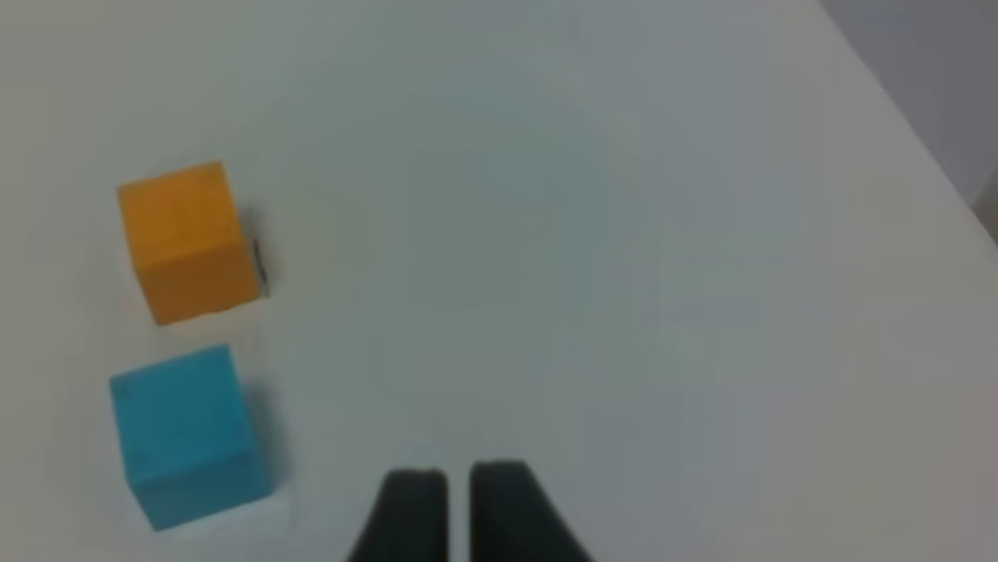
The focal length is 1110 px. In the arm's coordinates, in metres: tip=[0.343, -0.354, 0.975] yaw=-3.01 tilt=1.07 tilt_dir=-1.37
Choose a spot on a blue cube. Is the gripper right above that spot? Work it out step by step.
Blue cube: at (187, 431)
Going straight down, the gripper lands: below the image
Gap right in the image ≈ -0.097 m
Gap up in the image ≈ 0.124 m
Image right, in the arm's axes = (cos(yaw), sin(yaw)) = (cos(-3.01), sin(-3.01)) = (-0.991, -0.131)
Image up, in the arm's axes = (-sin(yaw), cos(yaw)) = (0.131, -0.991)
Move = gap right × image right + gap up × image up = -0.097 × (-0.991, -0.131) + 0.124 × (0.131, -0.991) = (0.112, -0.110) m
Target = tip + move = (0.343, -0.354) + (0.112, -0.110) = (0.455, -0.464) m
Length of the move = √(0.112² + (-0.110)²) = 0.157 m
Lined up (within 0.02 m)? 0.157 ≥ 0.02, so no
